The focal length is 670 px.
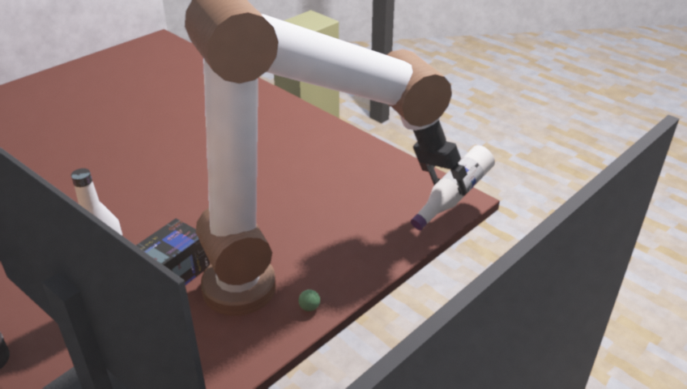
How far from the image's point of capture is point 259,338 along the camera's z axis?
120.4cm

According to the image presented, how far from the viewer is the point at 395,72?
1188 mm

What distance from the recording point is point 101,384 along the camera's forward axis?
3.326ft

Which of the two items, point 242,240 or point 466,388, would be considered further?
point 242,240

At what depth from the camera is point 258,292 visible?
4.084 feet

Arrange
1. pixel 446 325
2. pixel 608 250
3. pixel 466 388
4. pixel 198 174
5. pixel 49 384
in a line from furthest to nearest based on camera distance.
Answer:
1. pixel 198 174
2. pixel 608 250
3. pixel 49 384
4. pixel 466 388
5. pixel 446 325

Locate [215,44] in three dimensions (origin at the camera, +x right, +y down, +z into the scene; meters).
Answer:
(-0.177, -0.208, 0.935)

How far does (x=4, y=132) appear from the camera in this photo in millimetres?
1755

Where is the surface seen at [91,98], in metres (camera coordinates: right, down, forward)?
(-0.711, -0.270, 1.897)

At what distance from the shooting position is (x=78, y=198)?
3.627ft

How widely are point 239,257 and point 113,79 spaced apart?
3.468 feet

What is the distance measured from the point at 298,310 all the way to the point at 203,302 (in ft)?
0.595

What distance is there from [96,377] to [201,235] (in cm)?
31.3

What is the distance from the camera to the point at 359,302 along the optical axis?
4.176 ft

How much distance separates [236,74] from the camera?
0.975 meters

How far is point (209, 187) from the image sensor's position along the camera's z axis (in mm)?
1133

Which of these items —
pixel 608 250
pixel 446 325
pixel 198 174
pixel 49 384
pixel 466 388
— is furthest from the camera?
pixel 198 174

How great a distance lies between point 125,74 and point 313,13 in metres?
0.684

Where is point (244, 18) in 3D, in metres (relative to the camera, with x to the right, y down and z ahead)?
(-0.137, -0.244, 0.932)

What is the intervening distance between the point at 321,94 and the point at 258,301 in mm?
1256

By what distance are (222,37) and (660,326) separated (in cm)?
205.9

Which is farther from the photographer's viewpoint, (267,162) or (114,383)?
(267,162)

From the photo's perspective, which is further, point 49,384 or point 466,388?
point 49,384
